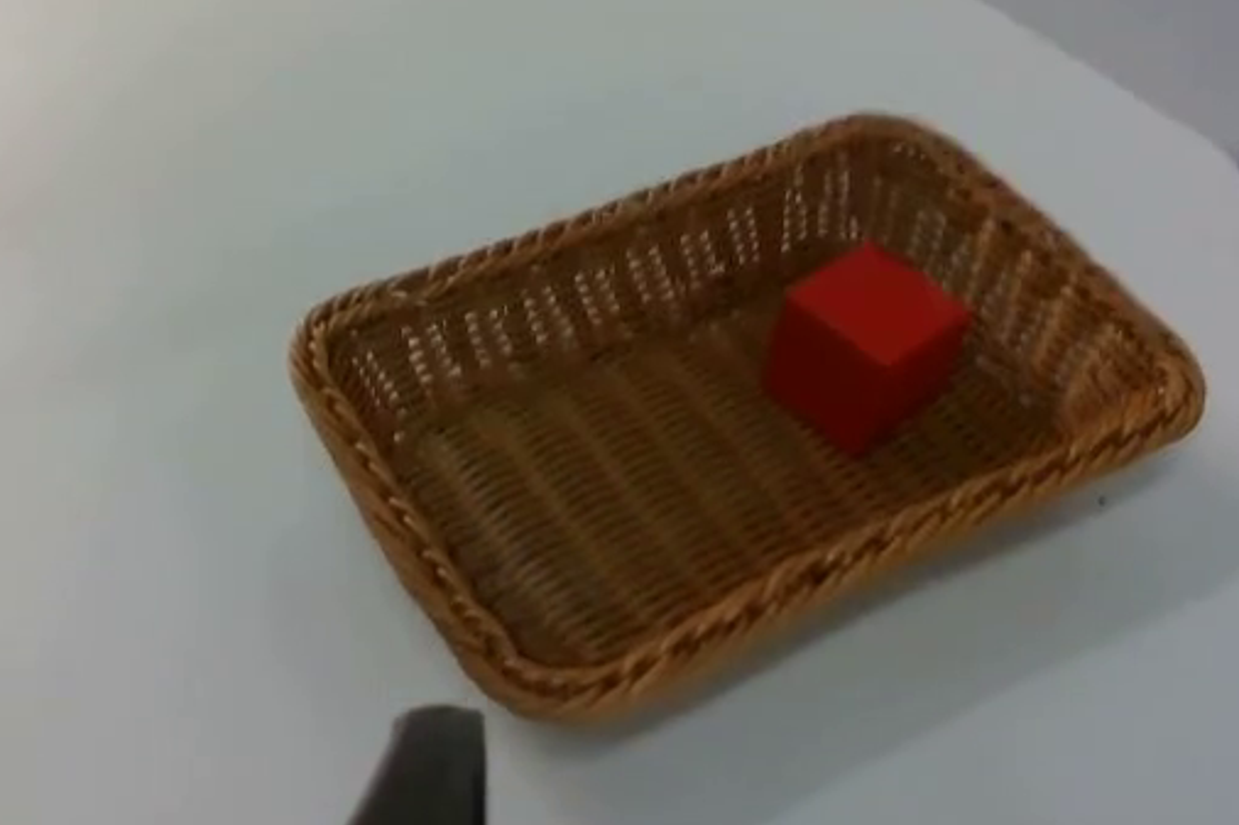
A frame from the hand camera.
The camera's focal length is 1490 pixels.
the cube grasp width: 7.0 cm
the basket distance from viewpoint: 49.2 cm
